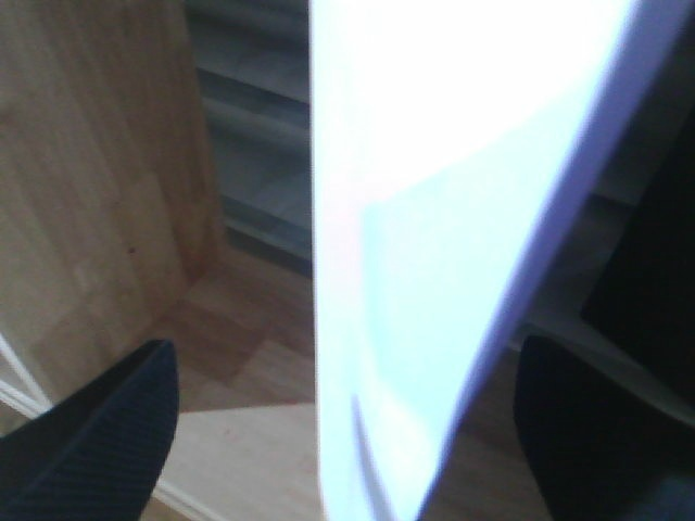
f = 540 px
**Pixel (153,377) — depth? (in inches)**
3.9 in

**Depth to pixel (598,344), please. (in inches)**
21.6 in

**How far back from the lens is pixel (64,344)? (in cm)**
54.0 cm

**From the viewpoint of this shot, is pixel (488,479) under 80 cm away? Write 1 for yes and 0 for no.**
1

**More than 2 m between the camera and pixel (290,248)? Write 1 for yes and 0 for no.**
0

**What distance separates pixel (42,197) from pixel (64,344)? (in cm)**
16.9 cm

